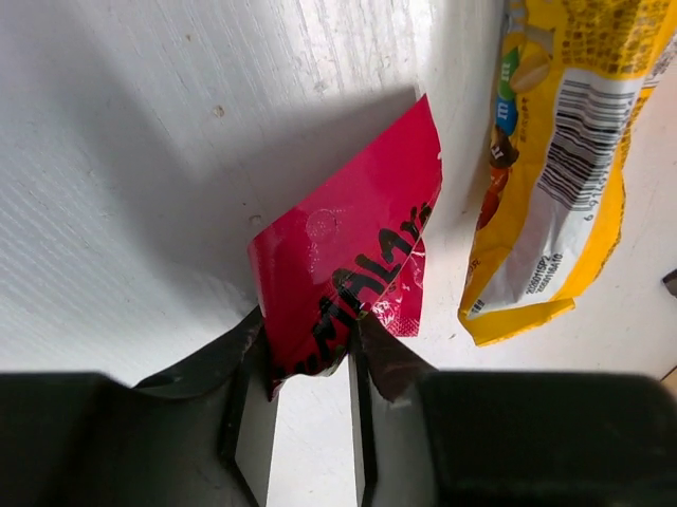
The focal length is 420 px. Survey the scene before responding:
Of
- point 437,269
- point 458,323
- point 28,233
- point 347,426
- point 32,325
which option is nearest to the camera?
point 28,233

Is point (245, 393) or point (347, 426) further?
point (347, 426)

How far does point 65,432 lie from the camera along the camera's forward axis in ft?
0.109

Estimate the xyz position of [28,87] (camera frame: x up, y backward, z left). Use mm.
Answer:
(35, -85, 62)

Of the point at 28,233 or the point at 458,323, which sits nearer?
the point at 28,233

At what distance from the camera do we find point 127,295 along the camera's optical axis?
129 mm

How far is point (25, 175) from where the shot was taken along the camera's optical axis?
9.6 centimetres

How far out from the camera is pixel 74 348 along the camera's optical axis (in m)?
0.137

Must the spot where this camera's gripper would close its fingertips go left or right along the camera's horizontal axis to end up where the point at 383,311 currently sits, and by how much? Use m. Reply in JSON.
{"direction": "right", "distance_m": 0.025}

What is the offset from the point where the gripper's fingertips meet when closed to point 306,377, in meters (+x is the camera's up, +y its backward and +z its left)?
(-0.039, -0.042, 0.006)

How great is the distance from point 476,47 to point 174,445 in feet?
0.366

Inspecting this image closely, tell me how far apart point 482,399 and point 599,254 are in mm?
110

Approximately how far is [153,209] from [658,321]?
30.9cm

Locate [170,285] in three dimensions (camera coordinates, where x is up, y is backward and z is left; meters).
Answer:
(-0.009, -0.131, 0.050)

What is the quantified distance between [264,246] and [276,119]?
1.29 inches

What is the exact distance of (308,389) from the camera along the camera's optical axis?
19.8cm

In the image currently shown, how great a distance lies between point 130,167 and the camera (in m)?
0.102

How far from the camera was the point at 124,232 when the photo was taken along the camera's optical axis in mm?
114

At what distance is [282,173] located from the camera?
11.6 centimetres

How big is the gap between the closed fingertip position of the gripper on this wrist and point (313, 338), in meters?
0.033

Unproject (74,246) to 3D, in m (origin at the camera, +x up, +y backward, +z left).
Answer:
(0.003, -0.112, 0.070)

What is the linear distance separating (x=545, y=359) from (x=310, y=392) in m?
0.153

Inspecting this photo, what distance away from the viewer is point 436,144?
114 millimetres

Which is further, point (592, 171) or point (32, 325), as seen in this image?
point (32, 325)

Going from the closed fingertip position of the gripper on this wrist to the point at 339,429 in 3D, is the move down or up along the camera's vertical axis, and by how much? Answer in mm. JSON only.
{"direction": "down", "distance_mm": 82}

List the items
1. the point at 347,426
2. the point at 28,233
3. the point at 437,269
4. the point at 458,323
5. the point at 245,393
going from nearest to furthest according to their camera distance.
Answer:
the point at 245,393 → the point at 28,233 → the point at 437,269 → the point at 458,323 → the point at 347,426

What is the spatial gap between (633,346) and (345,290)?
0.271 meters
